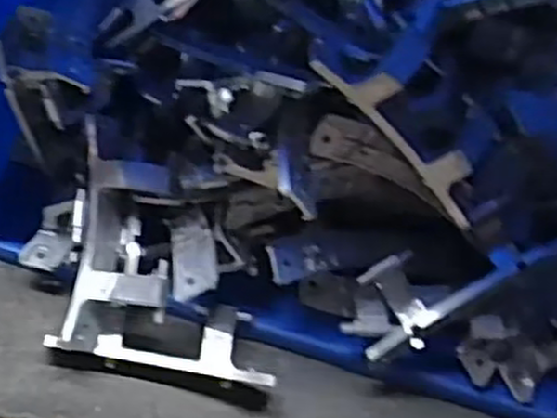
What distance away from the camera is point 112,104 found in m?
0.530

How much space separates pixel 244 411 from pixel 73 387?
4.44 inches

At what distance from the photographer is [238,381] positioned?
49.2cm

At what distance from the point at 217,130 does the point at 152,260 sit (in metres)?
0.097

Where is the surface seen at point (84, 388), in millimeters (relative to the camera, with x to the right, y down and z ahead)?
(-129, 118, 488)

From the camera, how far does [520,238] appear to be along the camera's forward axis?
0.556 m

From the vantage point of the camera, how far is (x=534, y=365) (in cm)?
55.6

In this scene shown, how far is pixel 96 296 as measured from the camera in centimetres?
46.0

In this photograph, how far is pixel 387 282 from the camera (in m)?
0.521

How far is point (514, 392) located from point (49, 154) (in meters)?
0.358

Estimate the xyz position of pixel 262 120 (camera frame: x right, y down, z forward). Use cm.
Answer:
(-1.2, -5.7, 47.2)

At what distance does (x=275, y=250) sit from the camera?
1.644ft

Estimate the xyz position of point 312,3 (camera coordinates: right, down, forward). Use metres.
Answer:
(0.023, -0.147, 0.531)

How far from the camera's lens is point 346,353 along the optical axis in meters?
0.523

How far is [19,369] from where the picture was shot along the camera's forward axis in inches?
19.14
